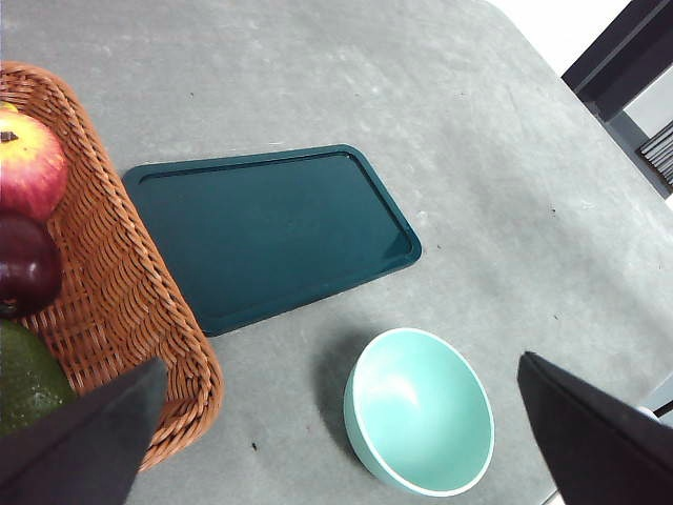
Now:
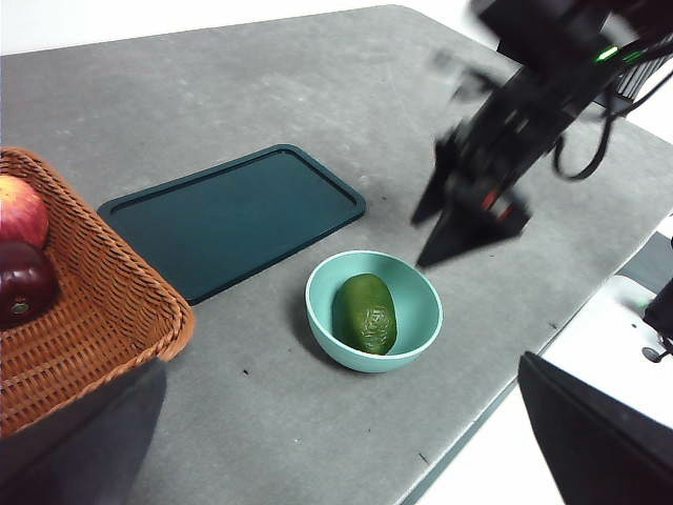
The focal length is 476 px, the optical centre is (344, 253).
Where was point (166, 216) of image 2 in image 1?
[202, 204]
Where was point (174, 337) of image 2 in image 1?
[196, 417]
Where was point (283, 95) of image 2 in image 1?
[357, 78]
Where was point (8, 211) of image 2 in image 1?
[21, 174]
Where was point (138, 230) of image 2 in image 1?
[166, 215]
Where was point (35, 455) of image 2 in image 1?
on the gripper
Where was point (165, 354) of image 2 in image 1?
[183, 440]
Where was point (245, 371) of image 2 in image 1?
[254, 446]
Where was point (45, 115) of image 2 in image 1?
[85, 17]
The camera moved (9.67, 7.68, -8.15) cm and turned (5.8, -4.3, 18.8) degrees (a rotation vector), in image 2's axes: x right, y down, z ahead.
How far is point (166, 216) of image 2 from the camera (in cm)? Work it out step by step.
In image 1: (202, 204)
Lens distortion: small
With the camera's turn undone = (202, 204) rotated by (-5.8, 4.3, -18.8) degrees = (239, 294)
Shift in y = 294 - 216 = 78 px
Pixels from centre = 294 - 253 = 41 px
Depth = (focal length * move down - pixels from centre * move ahead) / shift = (476 * 7.68 - 41 * (-8.15)) / 78 = (3655.68 - (-334.15)) / 78 = 3989.83 / 78 = 51.2 cm
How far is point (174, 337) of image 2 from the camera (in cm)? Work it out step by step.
In image 1: (196, 417)
Lens distortion: small
With the camera's turn undone = (196, 417) rotated by (-5.8, 4.3, -18.8) degrees = (298, 504)
Shift in y = 504 - 337 = 167 px
Pixels from centre = 504 - 253 = 251 px
Depth = (focal length * move down - pixels from centre * move ahead) / shift = (476 * 7.68 - 251 * (-8.15)) / 167 = (3655.68 - (-2045.65)) / 167 = 5701.33 / 167 = 34.1 cm
